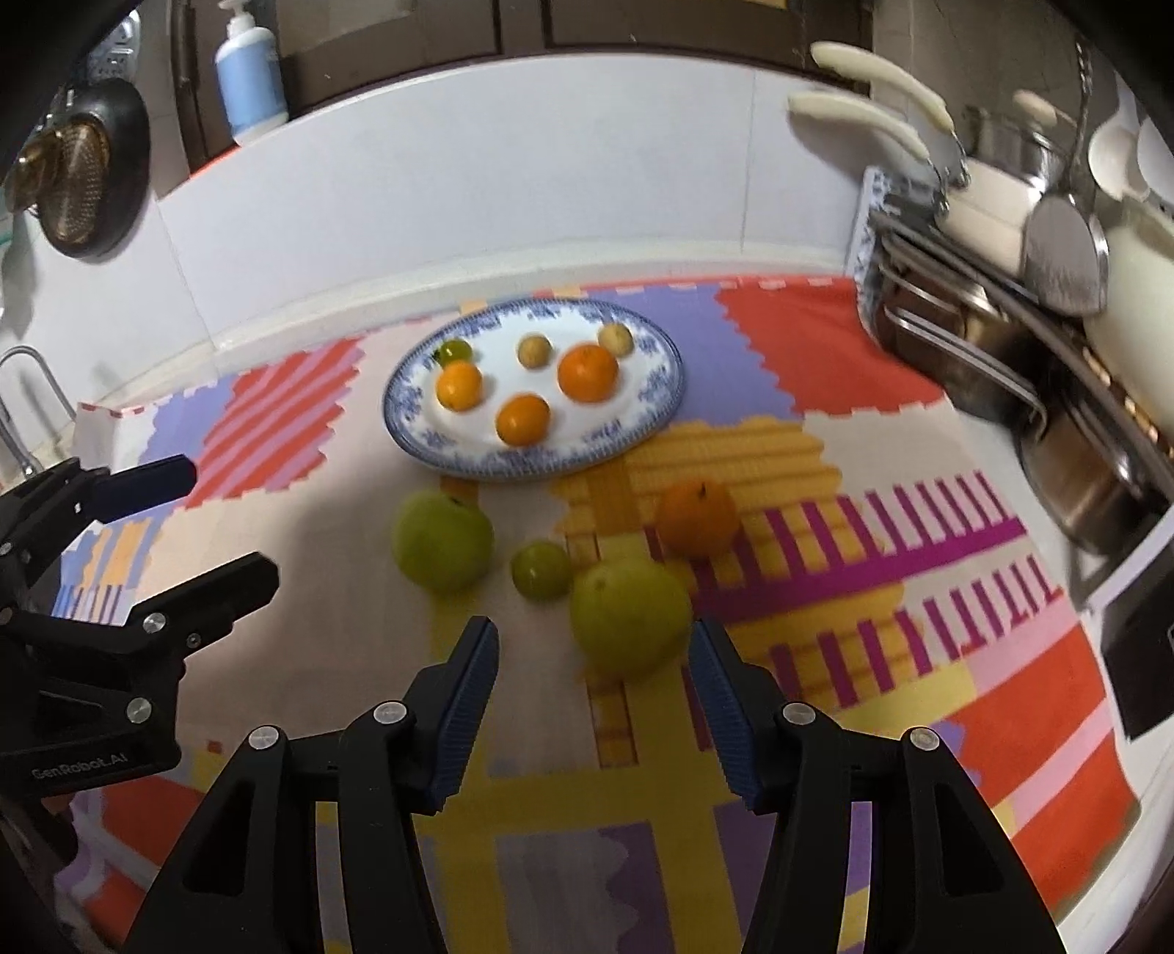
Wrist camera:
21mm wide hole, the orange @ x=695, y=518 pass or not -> No.
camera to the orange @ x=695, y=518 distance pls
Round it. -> About 8in.
